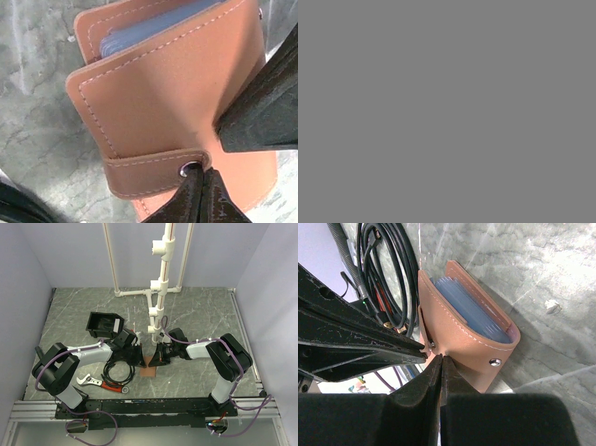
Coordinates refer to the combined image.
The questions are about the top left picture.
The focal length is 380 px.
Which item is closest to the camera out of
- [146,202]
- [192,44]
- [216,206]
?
[216,206]

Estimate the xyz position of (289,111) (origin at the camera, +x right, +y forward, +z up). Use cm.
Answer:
(5.0, 12.9, 0.0)

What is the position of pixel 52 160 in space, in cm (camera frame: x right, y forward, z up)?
(-3.5, 14.8, -1.8)

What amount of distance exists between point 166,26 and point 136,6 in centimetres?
1.3

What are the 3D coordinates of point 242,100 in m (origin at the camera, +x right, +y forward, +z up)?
(0.035, 0.139, 0.004)

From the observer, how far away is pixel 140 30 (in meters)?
0.134

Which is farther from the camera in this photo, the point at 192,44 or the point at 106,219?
the point at 106,219

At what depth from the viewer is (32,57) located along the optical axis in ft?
0.426

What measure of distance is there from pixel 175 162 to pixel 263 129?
0.036 m

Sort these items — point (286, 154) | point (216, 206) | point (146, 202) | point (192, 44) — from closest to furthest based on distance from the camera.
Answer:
1. point (216, 206)
2. point (192, 44)
3. point (146, 202)
4. point (286, 154)

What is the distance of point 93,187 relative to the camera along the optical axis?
161 millimetres

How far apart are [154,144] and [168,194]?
0.025m

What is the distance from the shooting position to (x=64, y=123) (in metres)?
0.144

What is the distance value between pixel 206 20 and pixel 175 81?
0.076ft

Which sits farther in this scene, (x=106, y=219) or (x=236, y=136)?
(x=106, y=219)

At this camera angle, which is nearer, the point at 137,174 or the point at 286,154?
the point at 137,174

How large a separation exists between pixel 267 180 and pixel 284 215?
0.085m

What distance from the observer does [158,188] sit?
0.149 m

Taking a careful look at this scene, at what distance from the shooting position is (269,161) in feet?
0.570

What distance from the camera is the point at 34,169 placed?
0.478 ft

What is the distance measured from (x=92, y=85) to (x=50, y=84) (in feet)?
0.066

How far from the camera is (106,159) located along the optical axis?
139 millimetres

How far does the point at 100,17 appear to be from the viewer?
0.133 meters
